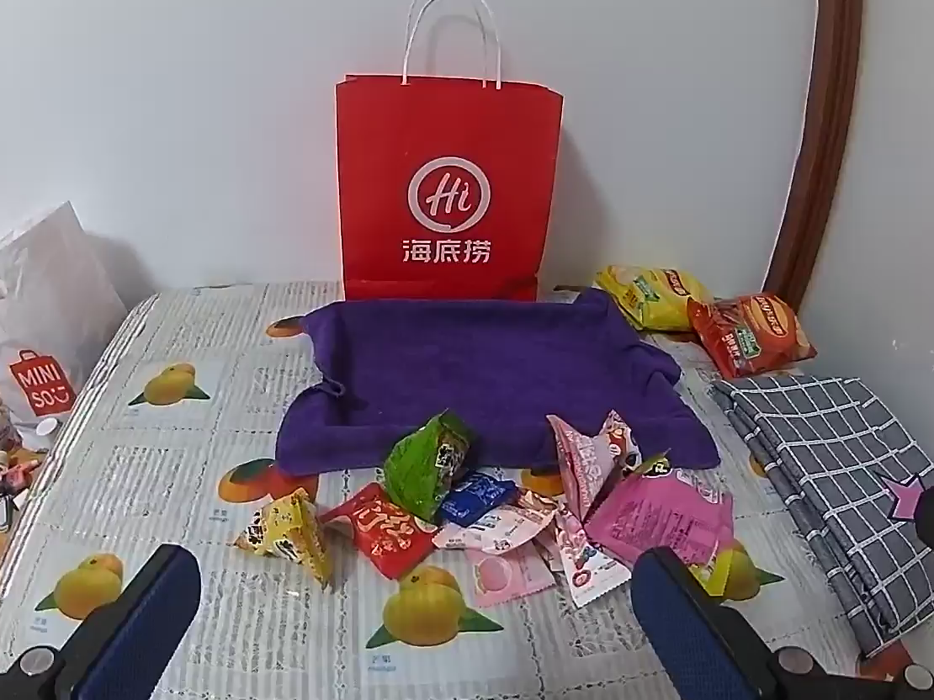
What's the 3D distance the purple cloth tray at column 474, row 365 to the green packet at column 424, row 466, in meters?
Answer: Close to 0.196 meters.
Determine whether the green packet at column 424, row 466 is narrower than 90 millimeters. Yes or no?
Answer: yes
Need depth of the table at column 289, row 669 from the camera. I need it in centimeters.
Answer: About 27.9 centimeters.
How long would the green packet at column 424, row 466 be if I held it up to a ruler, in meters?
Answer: I'd guess 0.077 meters.
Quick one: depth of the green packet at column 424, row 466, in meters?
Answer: It's roughly 0.354 meters from the lens.
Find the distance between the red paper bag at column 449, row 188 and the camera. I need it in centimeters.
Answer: 49.2 centimeters or so.
